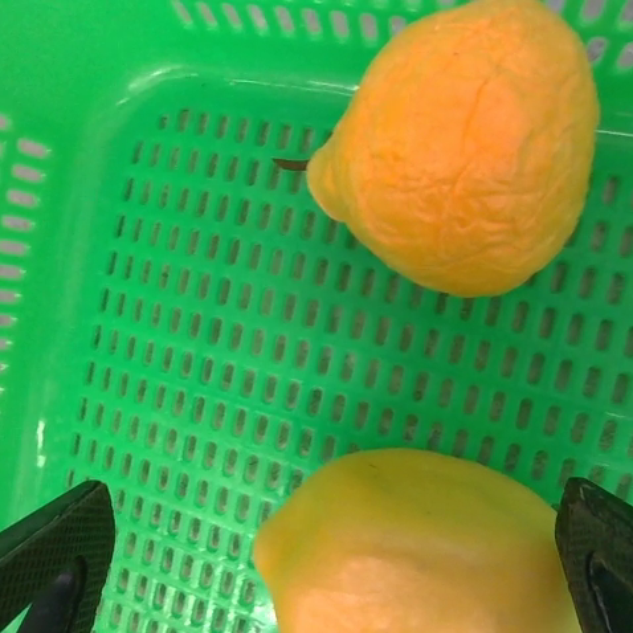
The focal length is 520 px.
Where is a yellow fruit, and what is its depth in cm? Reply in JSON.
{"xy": [417, 548], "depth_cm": 9.4}
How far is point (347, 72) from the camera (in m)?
0.134
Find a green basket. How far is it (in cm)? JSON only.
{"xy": [52, 266], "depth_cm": 15.5}
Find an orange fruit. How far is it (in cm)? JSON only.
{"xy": [468, 138], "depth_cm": 8.3}
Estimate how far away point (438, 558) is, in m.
0.093
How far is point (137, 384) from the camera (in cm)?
15.6
